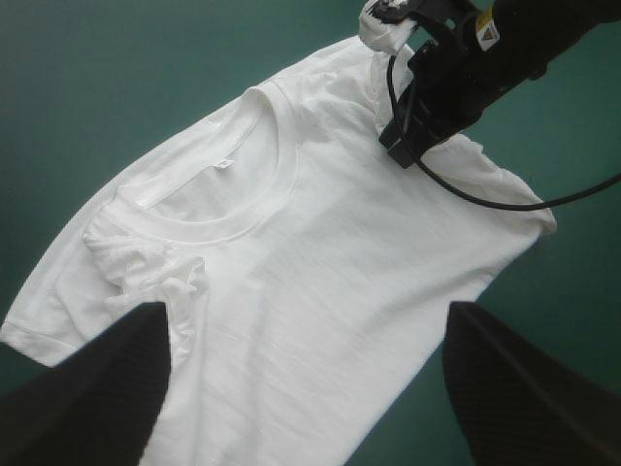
**Question:** my fingertips and the T-shirt at (307, 262), less than 10 cm apart?
[A] No [B] Yes
**Answer:** [A]

